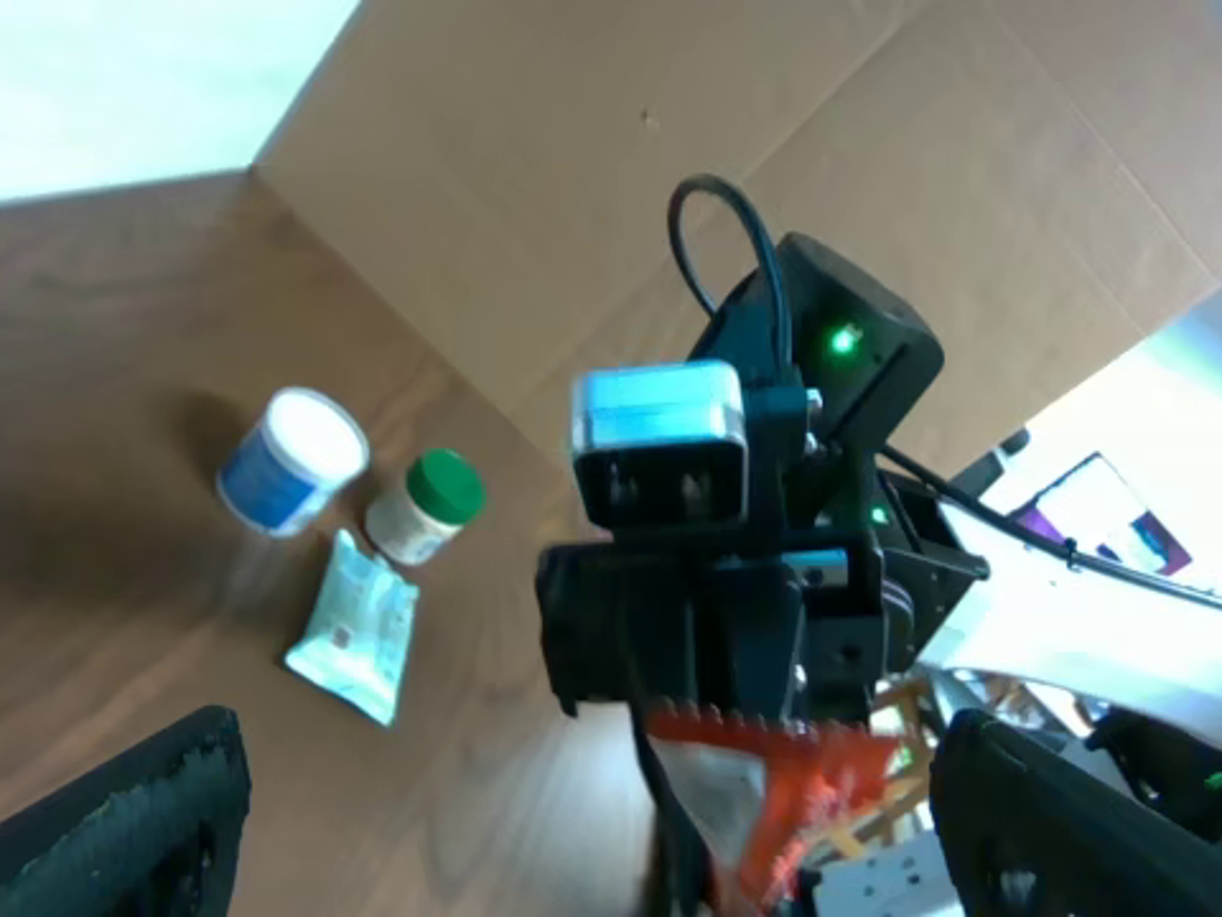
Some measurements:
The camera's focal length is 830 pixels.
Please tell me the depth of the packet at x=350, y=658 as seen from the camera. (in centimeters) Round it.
~56 cm.
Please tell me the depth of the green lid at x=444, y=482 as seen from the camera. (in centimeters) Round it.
~67 cm.
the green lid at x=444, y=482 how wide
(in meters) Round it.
~0.06 m.
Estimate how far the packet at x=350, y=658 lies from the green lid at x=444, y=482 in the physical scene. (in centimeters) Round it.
~16 cm.
